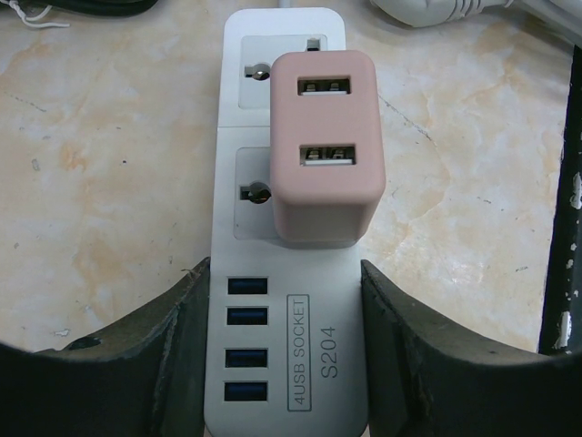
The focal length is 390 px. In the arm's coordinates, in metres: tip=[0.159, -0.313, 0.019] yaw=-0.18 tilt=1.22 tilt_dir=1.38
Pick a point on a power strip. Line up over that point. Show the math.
Power strip: at (285, 348)
Spot straight below the gripper: (287, 269)
Offset right in the picture ~ -0.002 m
Offset up in the picture ~ -0.029 m
Picture right, in the arm's axes = (cos(yaw), sin(yaw)) = (cos(-0.18), sin(-0.18)) = (0.984, -0.179)
Picture up, in the arm's axes = (-sin(yaw), cos(yaw)) = (0.179, 0.984)
Move = offset right * picture right + offset up * picture up = -0.002 * (0.984, -0.179) + (-0.029) * (0.179, 0.984) = (-0.007, -0.028) m
Goal = tip + move = (0.159, -0.313) + (-0.007, -0.028) = (0.152, -0.341) m
Distance to move = sqrt((-0.007)**2 + (-0.028)**2) = 0.029 m
Lined up already (within 0.02 m)? 0.029 >= 0.02, so no
